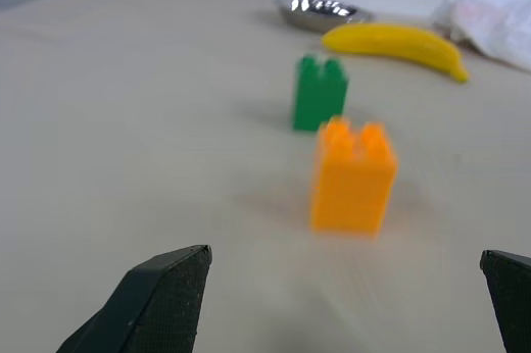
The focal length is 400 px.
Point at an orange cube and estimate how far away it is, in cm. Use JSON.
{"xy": [352, 174], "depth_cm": 18.0}
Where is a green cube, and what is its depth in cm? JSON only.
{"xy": [320, 91], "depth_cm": 26.9}
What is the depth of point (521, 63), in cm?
51.6
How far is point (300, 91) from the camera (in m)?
0.269
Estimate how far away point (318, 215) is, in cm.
19.4
